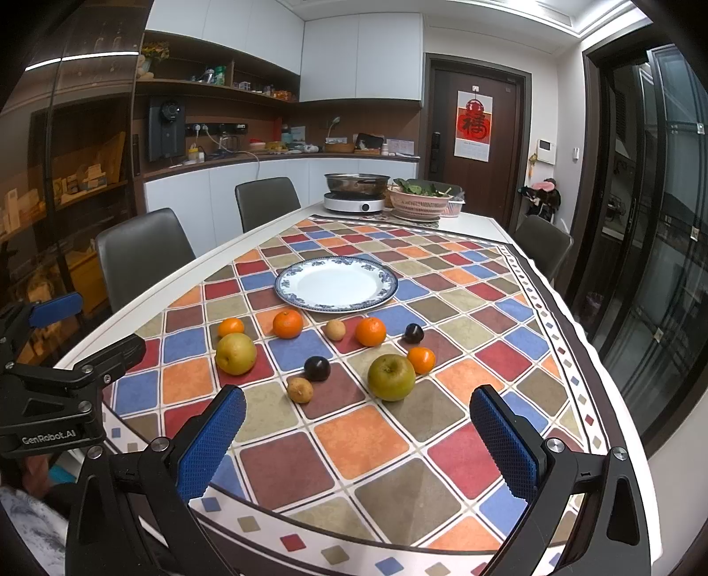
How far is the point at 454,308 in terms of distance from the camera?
17.46 inches

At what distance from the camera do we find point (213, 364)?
30.3 centimetres

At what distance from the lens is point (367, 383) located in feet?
0.969

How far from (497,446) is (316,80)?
2.501m

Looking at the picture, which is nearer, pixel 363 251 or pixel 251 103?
pixel 363 251

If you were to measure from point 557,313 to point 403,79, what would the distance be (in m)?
2.040

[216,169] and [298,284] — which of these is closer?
[298,284]

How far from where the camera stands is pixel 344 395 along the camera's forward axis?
27.9cm

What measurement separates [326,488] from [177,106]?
1804mm

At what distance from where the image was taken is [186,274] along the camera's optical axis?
1.729ft

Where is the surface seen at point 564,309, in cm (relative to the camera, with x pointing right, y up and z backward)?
(43.3, -0.8, -45.4)

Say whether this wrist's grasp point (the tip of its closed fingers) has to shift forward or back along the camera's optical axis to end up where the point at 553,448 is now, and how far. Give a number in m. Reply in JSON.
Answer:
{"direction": "back", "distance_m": 0.069}

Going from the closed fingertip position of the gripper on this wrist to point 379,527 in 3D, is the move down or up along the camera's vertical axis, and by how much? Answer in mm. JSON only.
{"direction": "down", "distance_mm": 133}

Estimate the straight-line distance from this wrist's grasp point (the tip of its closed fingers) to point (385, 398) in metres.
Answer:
0.140

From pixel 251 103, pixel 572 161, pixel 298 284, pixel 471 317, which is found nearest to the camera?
pixel 471 317

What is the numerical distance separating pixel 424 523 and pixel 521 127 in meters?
2.761

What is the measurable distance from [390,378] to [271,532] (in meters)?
0.177

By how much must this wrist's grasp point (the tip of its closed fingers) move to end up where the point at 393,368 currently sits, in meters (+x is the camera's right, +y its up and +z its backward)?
(0.033, -0.025, -0.132)

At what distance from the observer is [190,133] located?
1.210m

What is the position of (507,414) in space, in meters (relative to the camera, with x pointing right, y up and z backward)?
(0.053, -0.039, -0.082)

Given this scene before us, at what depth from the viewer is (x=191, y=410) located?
24.0cm

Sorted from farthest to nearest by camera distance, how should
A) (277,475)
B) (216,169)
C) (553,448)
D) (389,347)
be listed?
(216,169) > (389,347) > (277,475) > (553,448)

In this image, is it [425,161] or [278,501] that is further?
[425,161]

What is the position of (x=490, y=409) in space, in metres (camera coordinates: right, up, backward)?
(0.050, -0.039, -0.090)

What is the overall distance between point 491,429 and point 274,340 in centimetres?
31.3

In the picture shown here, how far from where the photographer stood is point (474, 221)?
1103mm

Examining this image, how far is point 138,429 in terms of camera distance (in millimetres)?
200
